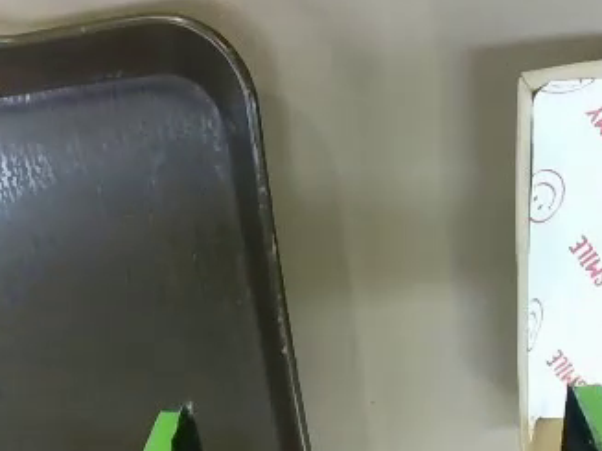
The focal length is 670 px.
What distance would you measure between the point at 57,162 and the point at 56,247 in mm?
33

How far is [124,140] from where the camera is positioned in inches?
8.92

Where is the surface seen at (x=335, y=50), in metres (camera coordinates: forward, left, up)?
(0.207, -0.010, 0.056)

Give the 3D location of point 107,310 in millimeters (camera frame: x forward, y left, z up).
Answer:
(250, 75, -33)

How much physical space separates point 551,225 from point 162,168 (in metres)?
0.134

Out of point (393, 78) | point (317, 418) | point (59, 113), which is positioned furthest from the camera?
point (317, 418)

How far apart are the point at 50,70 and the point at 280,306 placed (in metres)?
0.111

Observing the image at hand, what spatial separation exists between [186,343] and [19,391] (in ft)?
0.296

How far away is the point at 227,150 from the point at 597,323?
5.67 inches

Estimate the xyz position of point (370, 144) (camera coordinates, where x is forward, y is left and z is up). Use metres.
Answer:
(0.215, -0.023, 0.026)

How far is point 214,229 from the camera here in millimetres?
231

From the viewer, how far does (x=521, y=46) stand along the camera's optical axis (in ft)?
0.644

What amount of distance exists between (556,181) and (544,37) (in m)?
0.048

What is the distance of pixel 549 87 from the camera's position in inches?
7.75

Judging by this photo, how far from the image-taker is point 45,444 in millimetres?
280

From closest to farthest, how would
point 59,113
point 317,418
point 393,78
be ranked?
point 393,78 → point 59,113 → point 317,418

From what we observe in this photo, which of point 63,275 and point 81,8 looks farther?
point 63,275

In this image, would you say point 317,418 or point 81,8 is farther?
point 317,418

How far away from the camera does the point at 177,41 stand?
0.196 metres

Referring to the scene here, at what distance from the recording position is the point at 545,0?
0.625 feet

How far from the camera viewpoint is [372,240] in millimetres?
225

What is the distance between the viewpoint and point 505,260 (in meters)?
0.220

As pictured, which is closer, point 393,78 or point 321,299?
point 393,78
